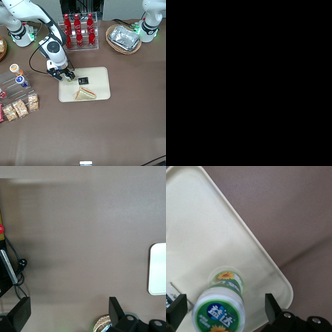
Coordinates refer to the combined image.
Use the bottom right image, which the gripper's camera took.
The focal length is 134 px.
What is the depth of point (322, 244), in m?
0.20
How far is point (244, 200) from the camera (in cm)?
19.4
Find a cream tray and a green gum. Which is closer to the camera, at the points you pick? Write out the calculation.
Cream tray: pixel (210, 228), depth ≈ 20.1 cm
Green gum: pixel (222, 304), depth ≈ 12.8 cm
Depths: 12.8 < 20.1
Closer to the camera: green gum
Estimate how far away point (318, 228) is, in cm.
19.2
